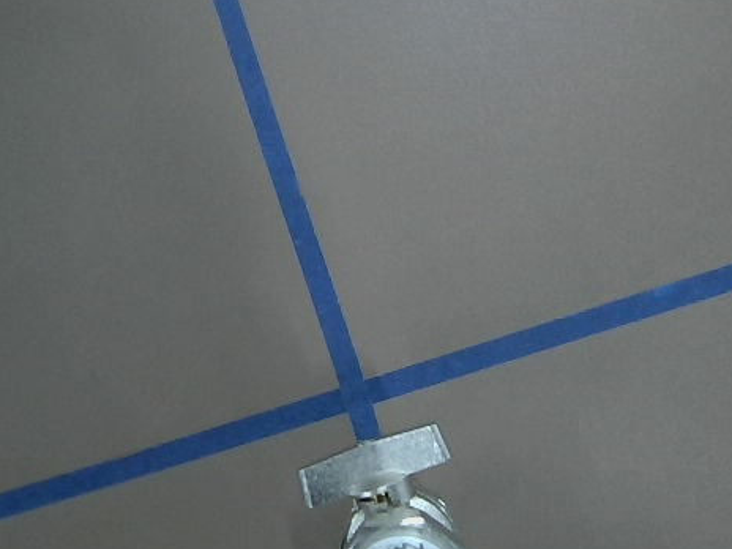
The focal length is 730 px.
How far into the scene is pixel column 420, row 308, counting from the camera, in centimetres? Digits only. 28.9
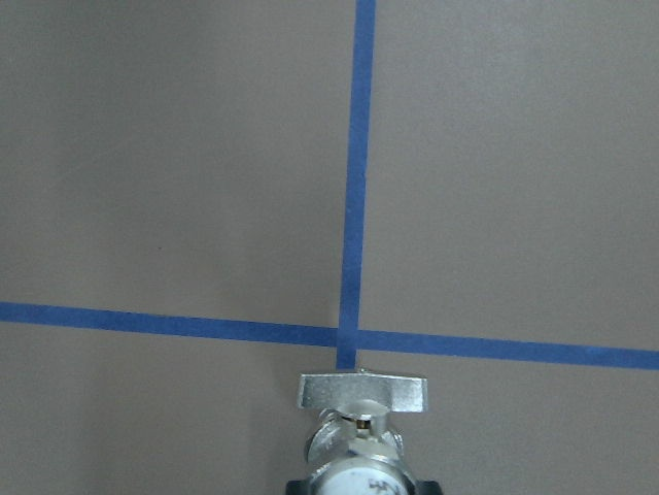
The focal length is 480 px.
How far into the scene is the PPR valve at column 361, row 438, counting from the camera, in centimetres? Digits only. 18.5
